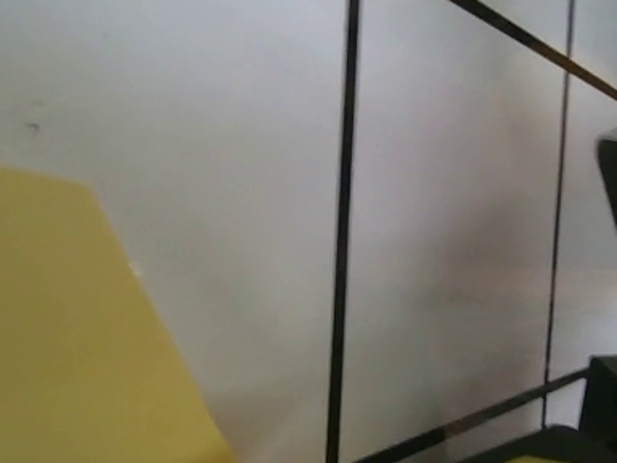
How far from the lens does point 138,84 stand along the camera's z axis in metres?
0.09

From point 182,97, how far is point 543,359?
143 mm

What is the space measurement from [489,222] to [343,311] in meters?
0.06

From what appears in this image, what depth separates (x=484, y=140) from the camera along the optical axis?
15.3 cm

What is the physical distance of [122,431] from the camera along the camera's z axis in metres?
0.07

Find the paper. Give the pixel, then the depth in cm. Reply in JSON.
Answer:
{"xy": [0, 410], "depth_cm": 6.5}

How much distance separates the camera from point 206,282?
0.10 metres

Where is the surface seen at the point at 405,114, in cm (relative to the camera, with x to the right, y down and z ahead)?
(2.0, -2.4, 12.9)

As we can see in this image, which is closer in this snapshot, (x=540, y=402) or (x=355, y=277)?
(x=355, y=277)

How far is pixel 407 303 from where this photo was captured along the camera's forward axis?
0.13m

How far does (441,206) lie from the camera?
141 millimetres

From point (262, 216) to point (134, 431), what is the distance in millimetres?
39

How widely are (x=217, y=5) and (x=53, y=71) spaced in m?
0.03

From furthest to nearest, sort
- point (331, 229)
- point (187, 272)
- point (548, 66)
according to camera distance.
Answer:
1. point (548, 66)
2. point (331, 229)
3. point (187, 272)

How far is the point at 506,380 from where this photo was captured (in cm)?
16.9

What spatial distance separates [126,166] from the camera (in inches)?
3.38

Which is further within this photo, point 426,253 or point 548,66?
point 548,66

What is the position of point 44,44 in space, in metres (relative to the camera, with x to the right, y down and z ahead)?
(-0.030, -0.021, 0.078)
